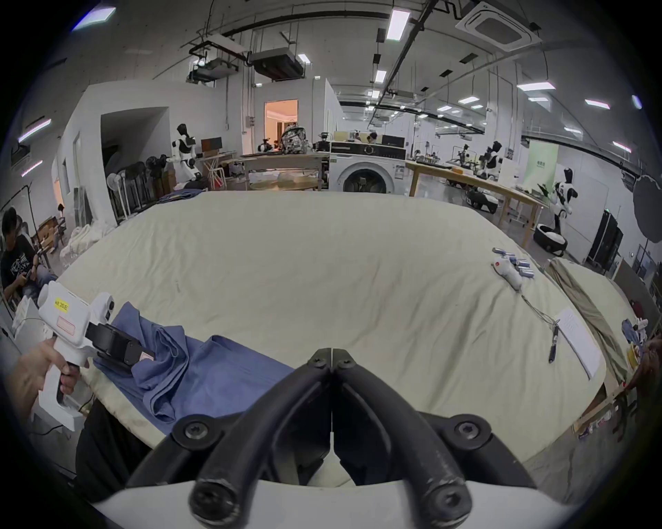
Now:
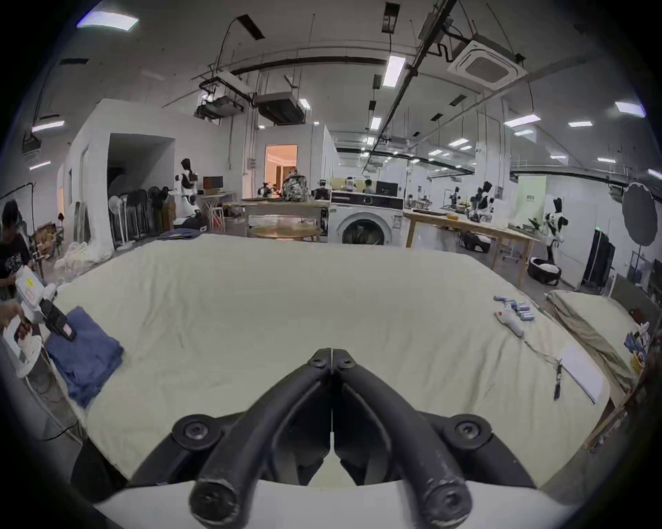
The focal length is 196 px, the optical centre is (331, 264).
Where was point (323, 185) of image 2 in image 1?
[324, 138]
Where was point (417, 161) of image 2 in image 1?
[425, 117]
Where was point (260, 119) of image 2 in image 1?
[256, 77]
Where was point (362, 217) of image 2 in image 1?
[363, 166]
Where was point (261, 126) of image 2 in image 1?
[258, 84]
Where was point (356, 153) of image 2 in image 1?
[360, 107]
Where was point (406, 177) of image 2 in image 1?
[413, 132]
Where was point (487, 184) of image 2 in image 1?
[497, 144]
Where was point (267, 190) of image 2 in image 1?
[267, 146]
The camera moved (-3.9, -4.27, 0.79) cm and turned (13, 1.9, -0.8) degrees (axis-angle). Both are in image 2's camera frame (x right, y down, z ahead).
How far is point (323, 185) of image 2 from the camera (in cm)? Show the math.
In image 1: (324, 138)
Lens distortion: too large to triangulate
Estimated depth ~ 279.2 cm
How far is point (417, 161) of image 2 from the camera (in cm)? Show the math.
In image 1: (425, 117)
Lens distortion: too large to triangulate
Estimated depth ~ 685.6 cm
